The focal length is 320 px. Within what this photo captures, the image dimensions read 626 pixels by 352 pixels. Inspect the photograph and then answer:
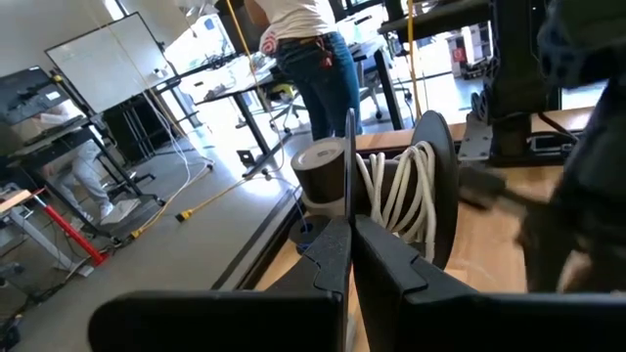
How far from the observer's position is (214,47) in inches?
155.95

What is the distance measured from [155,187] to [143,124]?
1.43 meters

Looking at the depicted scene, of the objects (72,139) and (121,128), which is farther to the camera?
(121,128)

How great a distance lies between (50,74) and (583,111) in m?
3.52

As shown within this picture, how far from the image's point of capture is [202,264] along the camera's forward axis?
2.09 m

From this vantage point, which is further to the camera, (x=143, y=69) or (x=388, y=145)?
(x=143, y=69)

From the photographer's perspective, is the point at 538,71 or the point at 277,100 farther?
the point at 277,100

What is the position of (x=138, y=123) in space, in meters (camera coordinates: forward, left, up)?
(4.529, 2.565, 0.803)

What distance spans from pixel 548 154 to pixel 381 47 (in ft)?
5.48

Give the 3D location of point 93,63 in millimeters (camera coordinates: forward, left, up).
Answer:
(3503, 2498, 1305)

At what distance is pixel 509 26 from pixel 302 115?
10.945 ft

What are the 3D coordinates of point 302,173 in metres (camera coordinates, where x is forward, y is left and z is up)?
(0.542, 0.023, 0.010)

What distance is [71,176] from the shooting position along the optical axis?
318.2 cm

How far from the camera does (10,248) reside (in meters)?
2.77

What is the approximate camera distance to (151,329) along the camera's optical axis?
1.38 inches

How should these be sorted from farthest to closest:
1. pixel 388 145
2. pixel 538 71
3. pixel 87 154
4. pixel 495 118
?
pixel 87 154
pixel 388 145
pixel 495 118
pixel 538 71

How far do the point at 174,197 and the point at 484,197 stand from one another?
3453 millimetres

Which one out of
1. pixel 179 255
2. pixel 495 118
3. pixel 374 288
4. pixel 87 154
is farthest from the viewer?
pixel 87 154

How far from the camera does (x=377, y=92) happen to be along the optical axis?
306.0 centimetres

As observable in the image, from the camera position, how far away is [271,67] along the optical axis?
7.376 feet

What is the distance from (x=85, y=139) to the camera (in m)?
2.83

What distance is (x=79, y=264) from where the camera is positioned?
2.71 meters

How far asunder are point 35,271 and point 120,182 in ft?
3.71
